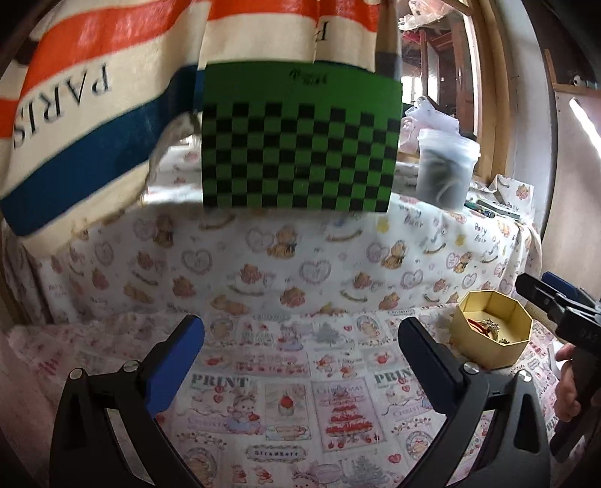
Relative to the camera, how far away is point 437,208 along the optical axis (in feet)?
0.807

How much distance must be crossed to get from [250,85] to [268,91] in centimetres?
1.5

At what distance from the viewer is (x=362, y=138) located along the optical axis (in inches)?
6.90

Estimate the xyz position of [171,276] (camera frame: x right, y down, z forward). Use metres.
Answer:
(-0.147, 0.030, 0.239)

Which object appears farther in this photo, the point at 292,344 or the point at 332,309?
the point at 332,309

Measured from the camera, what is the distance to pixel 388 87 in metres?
0.153

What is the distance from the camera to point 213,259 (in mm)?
236

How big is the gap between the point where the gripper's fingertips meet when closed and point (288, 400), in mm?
101

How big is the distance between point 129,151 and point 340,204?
0.221m

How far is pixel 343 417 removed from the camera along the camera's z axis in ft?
0.508

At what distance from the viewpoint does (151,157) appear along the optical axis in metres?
0.159

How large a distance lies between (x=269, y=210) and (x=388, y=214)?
12.7 centimetres

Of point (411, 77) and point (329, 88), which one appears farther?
point (411, 77)

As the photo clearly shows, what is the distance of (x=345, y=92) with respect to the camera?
0.508 feet

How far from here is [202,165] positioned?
0.569ft

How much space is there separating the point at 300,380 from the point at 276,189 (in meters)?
0.173

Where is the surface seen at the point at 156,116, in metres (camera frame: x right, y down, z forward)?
(-0.147, -0.139, 0.175)

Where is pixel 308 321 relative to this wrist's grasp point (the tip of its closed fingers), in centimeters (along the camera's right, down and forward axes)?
(1.3, 5.0, 13.7)

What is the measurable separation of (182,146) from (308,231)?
23.8 centimetres

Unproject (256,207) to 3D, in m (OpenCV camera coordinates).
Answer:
(-0.036, -0.038, 0.197)

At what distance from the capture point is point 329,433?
14.0cm

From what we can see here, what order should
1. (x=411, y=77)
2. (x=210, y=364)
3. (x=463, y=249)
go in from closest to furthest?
(x=210, y=364)
(x=463, y=249)
(x=411, y=77)

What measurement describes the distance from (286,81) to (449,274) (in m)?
0.319

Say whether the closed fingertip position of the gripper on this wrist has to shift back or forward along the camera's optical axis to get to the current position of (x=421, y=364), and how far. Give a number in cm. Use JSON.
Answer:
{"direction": "back", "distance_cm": 5.3}

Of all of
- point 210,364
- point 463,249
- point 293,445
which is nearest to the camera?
point 293,445

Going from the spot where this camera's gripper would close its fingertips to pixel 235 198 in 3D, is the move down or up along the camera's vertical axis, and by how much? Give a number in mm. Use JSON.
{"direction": "up", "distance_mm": 80}

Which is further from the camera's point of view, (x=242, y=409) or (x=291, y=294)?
(x=291, y=294)
